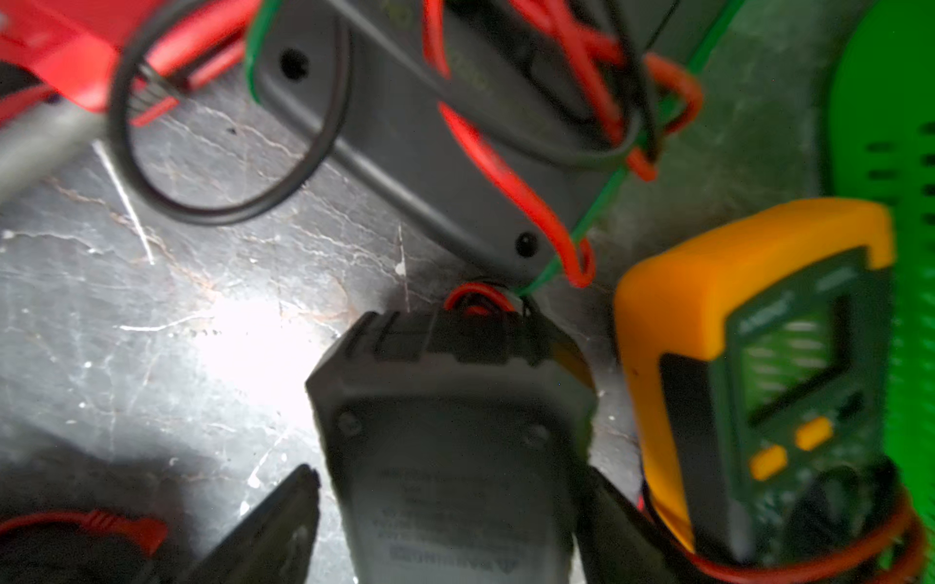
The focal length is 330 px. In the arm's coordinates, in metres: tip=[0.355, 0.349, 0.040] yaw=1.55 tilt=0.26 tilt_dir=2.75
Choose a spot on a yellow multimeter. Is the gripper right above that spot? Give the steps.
Yellow multimeter: pixel (751, 317)
Where the gripper would land: (446, 421)
Error right in the picture: about 0.065 m
Error up in the picture: about 0.050 m
Picture right, in the arm's axes = (cos(yaw), sin(yaw)) = (cos(1.55), sin(1.55)) = (0.021, 1.000)
Picture up, in the arm's axes = (-sin(yaw), cos(yaw)) = (-1.000, 0.021)
Move = error right * picture right + error up * picture up = 0.065 * (0.021, 1.000) + 0.050 * (-1.000, 0.021) = (-0.049, 0.066) m
Target = tip + move = (0.355, 0.349) + (-0.049, 0.066) = (0.306, 0.415) m
Length of the move = sqrt((-0.049)^2 + 0.066^2) = 0.082 m
Lined up (within 0.02 m)? 0.082 >= 0.02, so no
